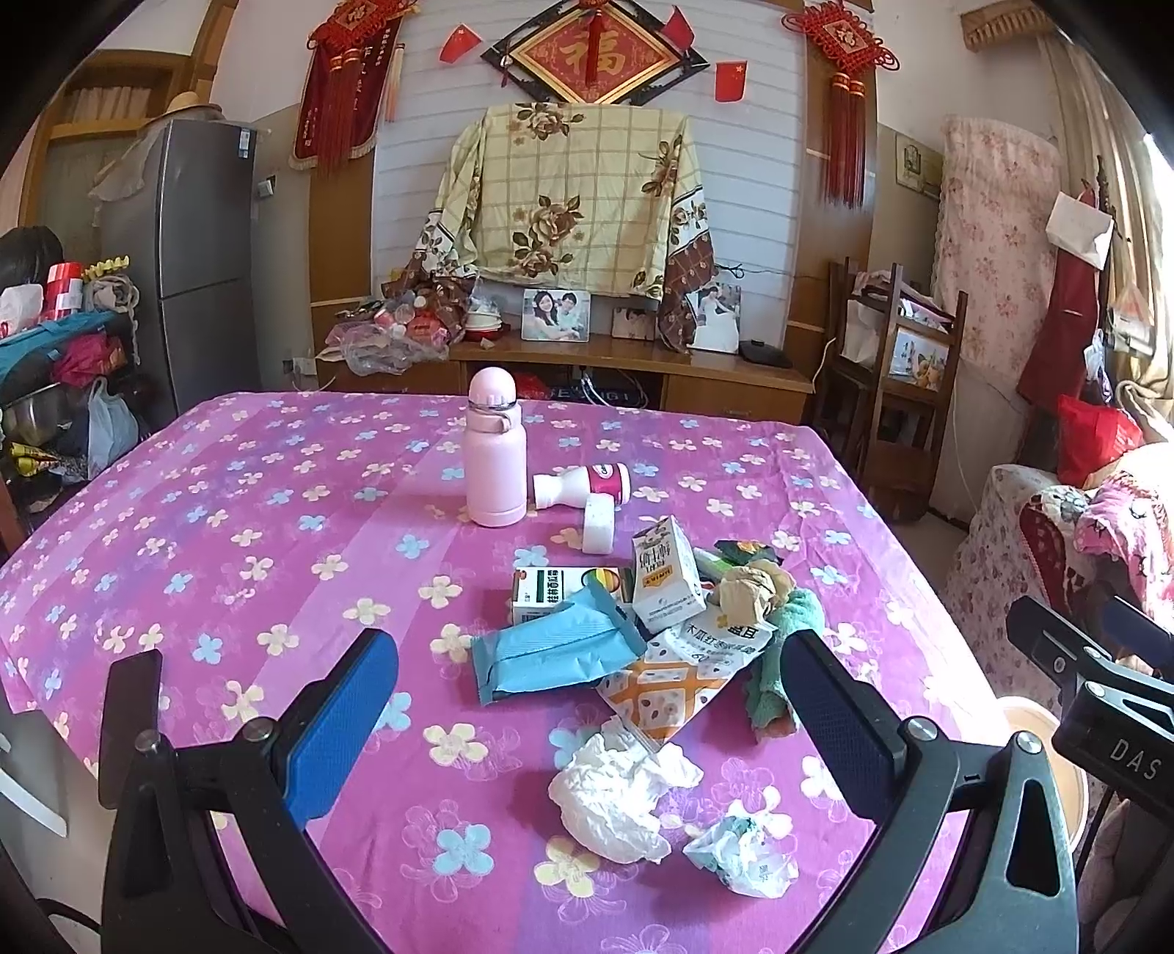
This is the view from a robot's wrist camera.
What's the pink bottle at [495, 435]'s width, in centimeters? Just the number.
6.4
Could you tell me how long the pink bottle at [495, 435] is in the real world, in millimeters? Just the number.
170
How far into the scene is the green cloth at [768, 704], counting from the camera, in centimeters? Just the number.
27.3
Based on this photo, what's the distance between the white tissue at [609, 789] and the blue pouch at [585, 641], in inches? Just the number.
4.5
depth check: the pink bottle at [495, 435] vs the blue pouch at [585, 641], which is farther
pink bottle
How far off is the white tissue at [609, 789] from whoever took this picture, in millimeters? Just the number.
218
